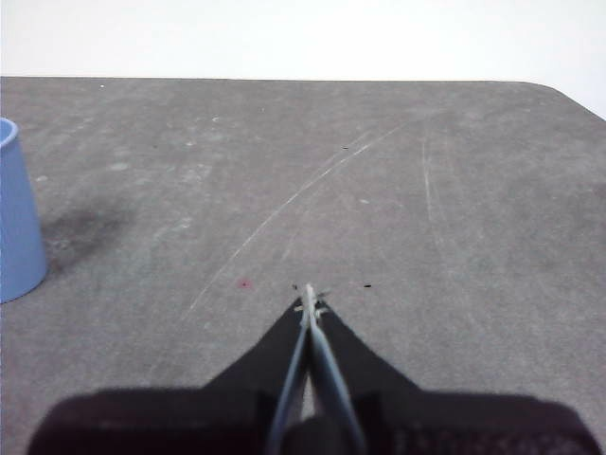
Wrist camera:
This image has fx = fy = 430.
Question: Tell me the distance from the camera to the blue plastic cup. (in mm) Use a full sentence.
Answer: Looking through the camera, the blue plastic cup is about 278 mm away.

